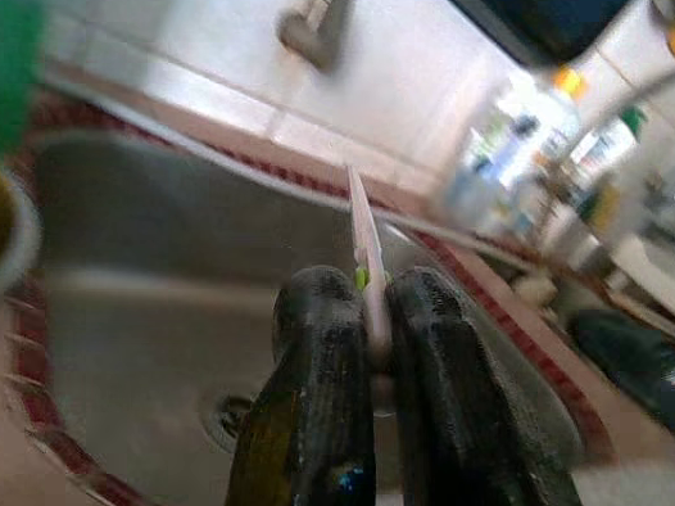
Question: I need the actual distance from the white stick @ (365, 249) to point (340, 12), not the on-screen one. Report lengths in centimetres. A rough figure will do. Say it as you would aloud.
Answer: thirty-eight centimetres

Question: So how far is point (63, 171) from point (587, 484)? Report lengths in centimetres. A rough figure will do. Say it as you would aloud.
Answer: thirty-nine centimetres

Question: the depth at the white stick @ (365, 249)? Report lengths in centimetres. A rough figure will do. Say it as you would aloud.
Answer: twelve centimetres

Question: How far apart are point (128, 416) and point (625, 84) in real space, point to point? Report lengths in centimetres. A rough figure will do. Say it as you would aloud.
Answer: seventy-five centimetres

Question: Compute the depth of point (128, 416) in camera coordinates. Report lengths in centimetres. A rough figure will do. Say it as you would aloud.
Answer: thirty-eight centimetres

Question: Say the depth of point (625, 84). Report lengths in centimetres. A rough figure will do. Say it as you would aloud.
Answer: seventy-three centimetres

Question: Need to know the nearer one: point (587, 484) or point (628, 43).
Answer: point (587, 484)

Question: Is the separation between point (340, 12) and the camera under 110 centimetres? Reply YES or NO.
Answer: YES

